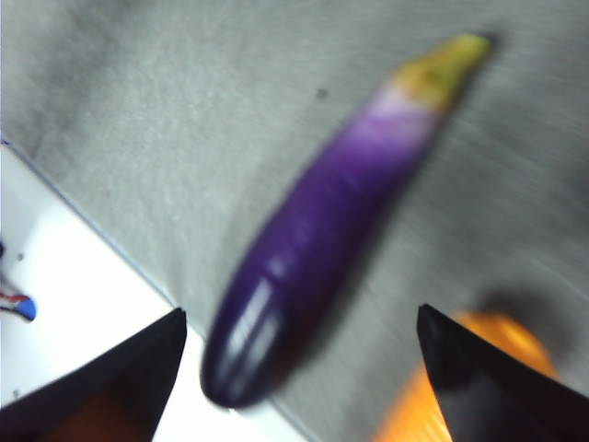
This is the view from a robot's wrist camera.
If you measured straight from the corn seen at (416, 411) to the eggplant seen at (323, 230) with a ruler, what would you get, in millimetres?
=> 83
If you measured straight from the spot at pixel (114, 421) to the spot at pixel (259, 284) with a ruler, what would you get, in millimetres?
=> 111
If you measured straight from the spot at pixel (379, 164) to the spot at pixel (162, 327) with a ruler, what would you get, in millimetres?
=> 119
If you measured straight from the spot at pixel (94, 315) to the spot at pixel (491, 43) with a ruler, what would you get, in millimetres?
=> 273
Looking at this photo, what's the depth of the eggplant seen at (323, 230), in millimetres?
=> 191
